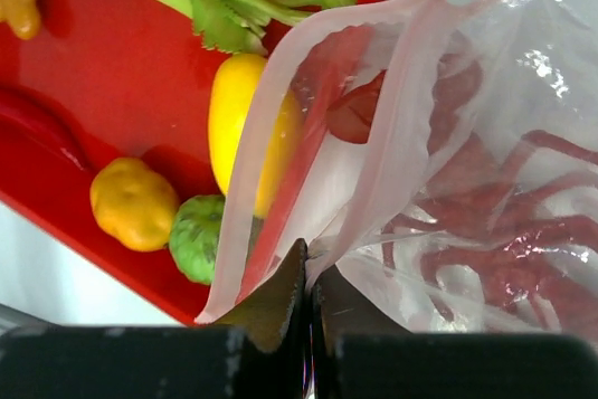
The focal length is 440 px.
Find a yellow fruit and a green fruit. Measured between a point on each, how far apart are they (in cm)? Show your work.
Yellow fruit: pixel (133, 200), depth ≈ 35.9 cm
Green fruit: pixel (198, 220), depth ≈ 33.5 cm
Gap in the image plane ≈ 6.2 cm
Depth gap = 35.9 − 33.5 = 2.4 cm
Straight-line distance = √(gap in the image plane² + depth gap²) = √(6.2² + 2.4²) = 6.6 cm
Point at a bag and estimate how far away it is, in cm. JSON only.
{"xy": [496, 208], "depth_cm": 29.9}
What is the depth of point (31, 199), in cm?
38.8
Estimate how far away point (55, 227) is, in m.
0.374
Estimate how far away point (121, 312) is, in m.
0.503
